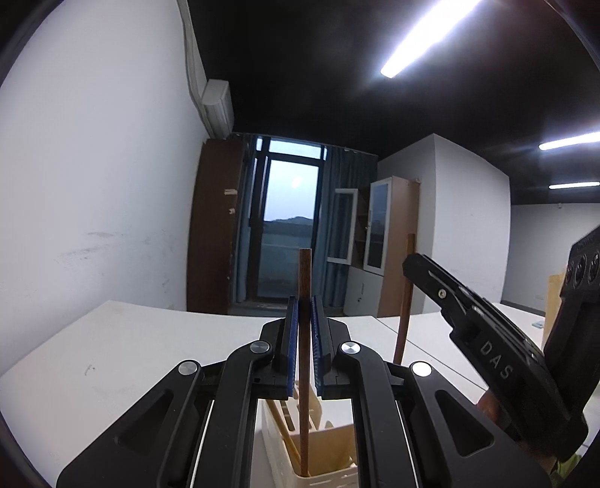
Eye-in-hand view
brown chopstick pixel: (x=305, y=338)
